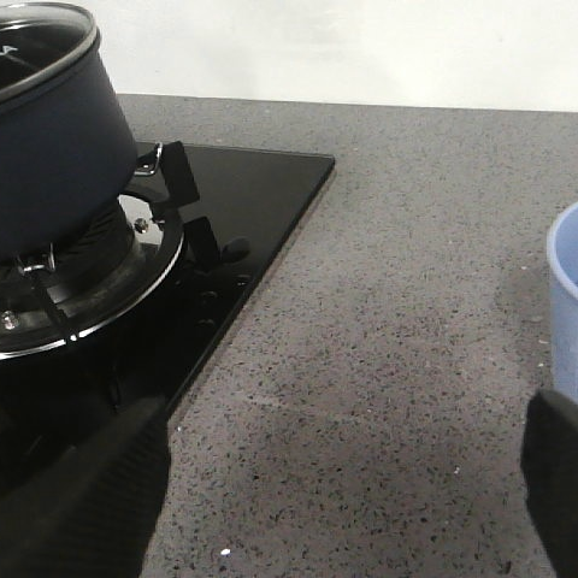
### In a vertically flipped version of this photo, is the pot at pixel (49, 149) on the left or right?
Left

### If you faced the camera, which of your ears, right or left, would be nearer to the pot at pixel (49, 149)?
Right

### If the metal-rimmed lid at pixel (9, 30) were nudged toward the picture's centre line, which way would it travel, left or right?
Right

